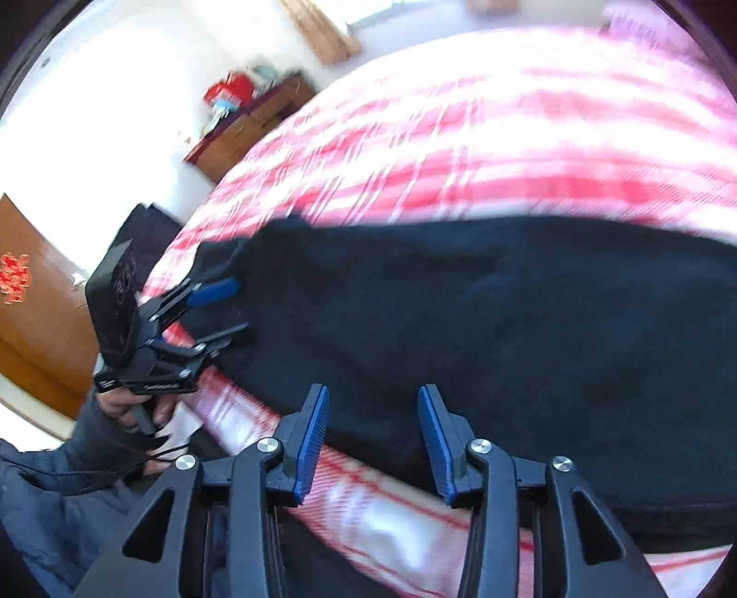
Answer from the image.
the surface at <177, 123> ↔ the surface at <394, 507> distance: 274 cm
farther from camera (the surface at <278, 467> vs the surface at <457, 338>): the surface at <457, 338>
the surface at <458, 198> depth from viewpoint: 18 cm
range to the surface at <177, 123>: 151 cm
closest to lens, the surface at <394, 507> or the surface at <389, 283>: the surface at <394, 507>
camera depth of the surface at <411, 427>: 12 cm
